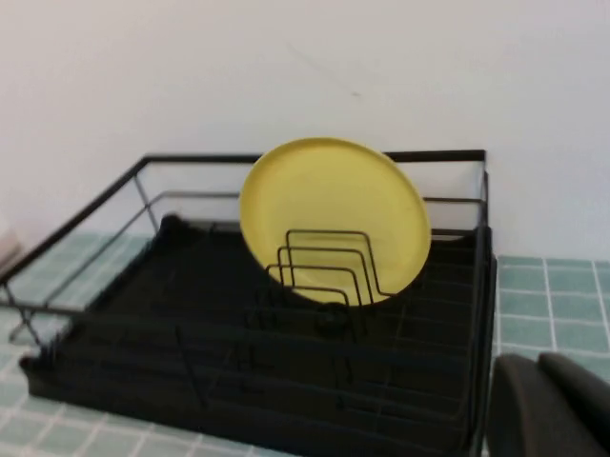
### Does the width of the plate exceed 40 centimetres? (Y/N)
N.

### What's the distance from my viewpoint to the dish rack? [centimetres]
48.6 centimetres.

### Could you work out the distance between the plate located at (x=331, y=199) and the dish rack located at (x=353, y=385)? [centimetres]
17.8 centimetres.

